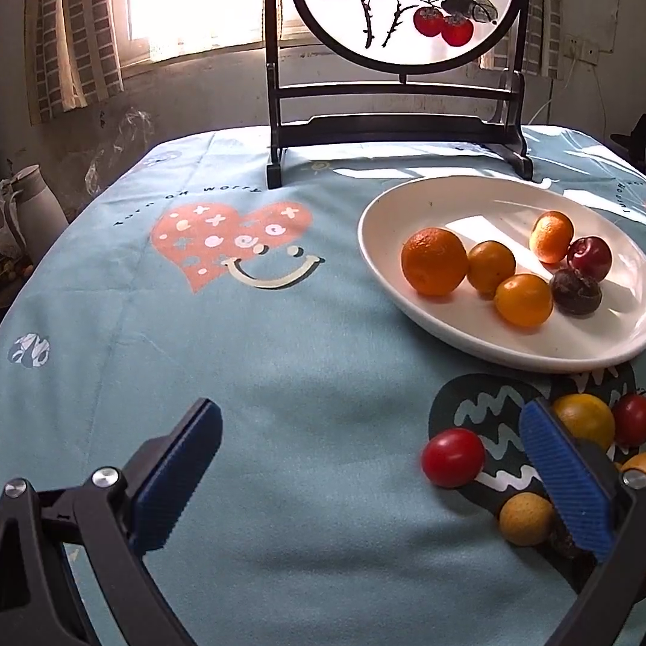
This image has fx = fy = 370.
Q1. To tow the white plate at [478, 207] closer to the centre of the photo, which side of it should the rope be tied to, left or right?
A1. left

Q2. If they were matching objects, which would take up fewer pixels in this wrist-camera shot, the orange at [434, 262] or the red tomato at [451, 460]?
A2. the orange

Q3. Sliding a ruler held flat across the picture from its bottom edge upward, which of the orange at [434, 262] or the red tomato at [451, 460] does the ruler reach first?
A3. the red tomato

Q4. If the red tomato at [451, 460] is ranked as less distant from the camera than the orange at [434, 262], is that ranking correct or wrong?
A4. correct

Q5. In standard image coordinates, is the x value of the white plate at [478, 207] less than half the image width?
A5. no

